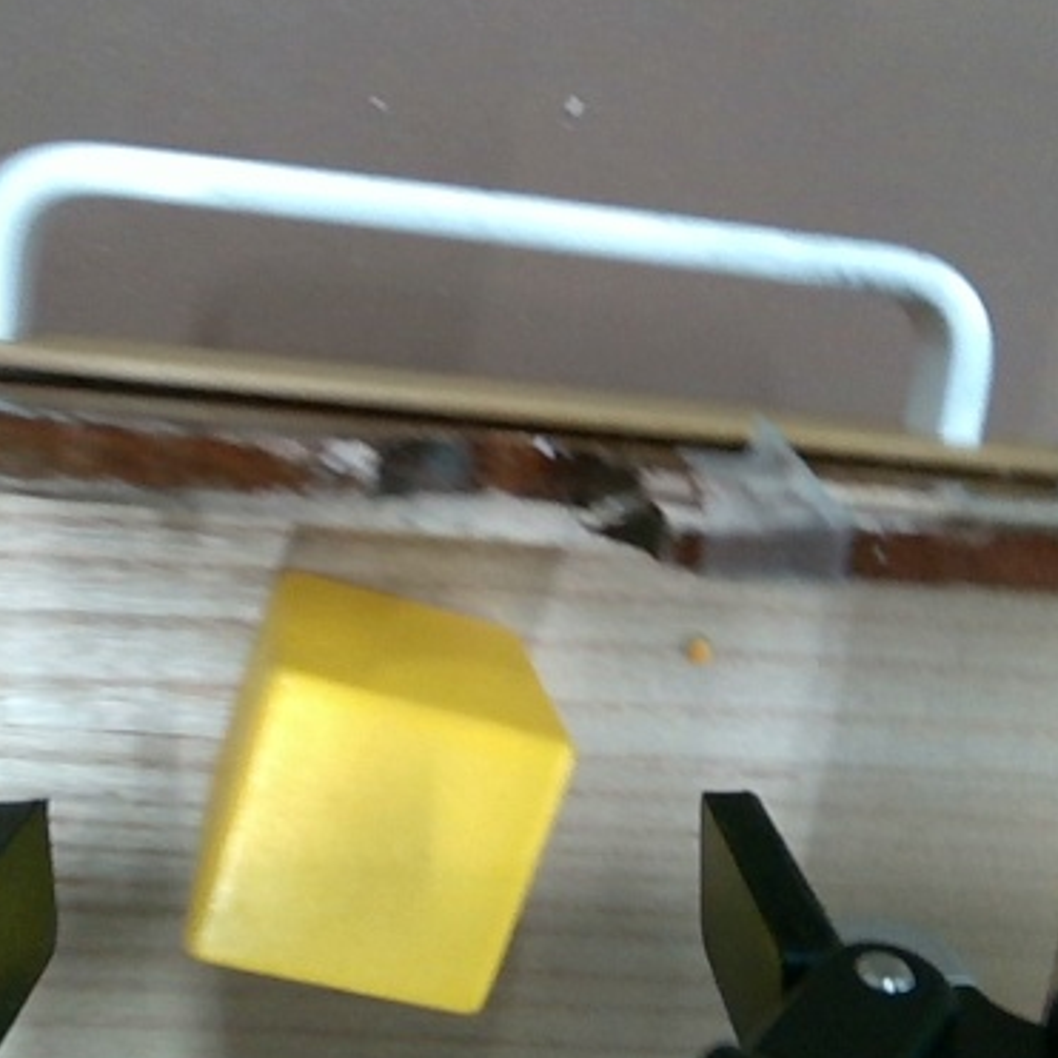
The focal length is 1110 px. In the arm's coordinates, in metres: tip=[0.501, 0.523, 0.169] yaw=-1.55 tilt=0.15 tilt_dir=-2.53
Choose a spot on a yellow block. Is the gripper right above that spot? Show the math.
Yellow block: at (400, 754)
Going straight down, the gripper lands at: (375, 801)
Error right in the picture: about 0.003 m
Error up in the picture: about 0.007 m
Picture right, in the arm's axes = (cos(yaw), sin(yaw)) = (cos(-1.55), sin(-1.55)) = (0.021, -1.000)
Picture up, in the arm's axes = (-sin(yaw), cos(yaw)) = (1.000, 0.021)
Move = error right * picture right + error up * picture up = 0.003 * (0.021, -1.000) + 0.007 * (1.000, 0.021) = (0.007, -0.003) m
Target = tip + move = (0.501, 0.523) + (0.007, -0.003) = (0.508, 0.520) m
Distance to move = sqrt(0.007^2 + (-0.003)^2) = 0.008 m
Lined up (within 0.02 m)? 0.008 < 0.02, so yes
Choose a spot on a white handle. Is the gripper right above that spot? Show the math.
White handle: at (951, 380)
Going straight down, the gripper lands at: (375, 801)
Error right in the picture: about 0.099 m
Error up in the picture: about 0.057 m
Picture right, in the arm's axes = (cos(yaw), sin(yaw)) = (cos(-1.55), sin(-1.55)) = (0.021, -1.000)
Picture up, in the arm's axes = (-sin(yaw), cos(yaw)) = (1.000, 0.021)
Move = error right * picture right + error up * picture up = 0.099 * (0.021, -1.000) + 0.057 * (1.000, 0.021) = (0.059, -0.098) m
Target = tip + move = (0.501, 0.523) + (0.059, -0.098) = (0.560, 0.425) m
Distance to move = sqrt(0.059^2 + (-0.098)^2) = 0.114 m
Lined up (within 0.02 m)? 0.114 >= 0.02, so no
